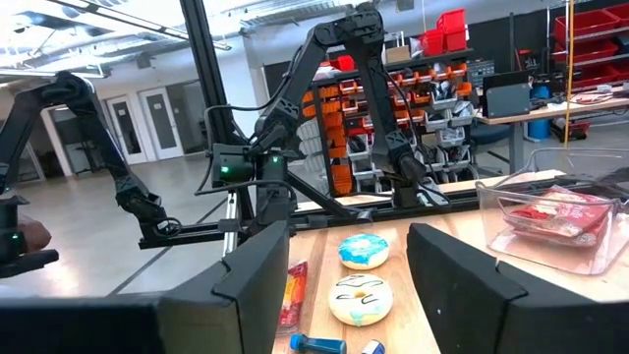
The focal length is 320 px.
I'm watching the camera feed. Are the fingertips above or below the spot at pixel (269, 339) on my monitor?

above

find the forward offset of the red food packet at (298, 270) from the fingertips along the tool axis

346mm

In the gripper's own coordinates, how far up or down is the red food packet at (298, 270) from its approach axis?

down 277mm

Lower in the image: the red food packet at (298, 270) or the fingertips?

the red food packet at (298, 270)

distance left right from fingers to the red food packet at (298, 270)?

left 42mm

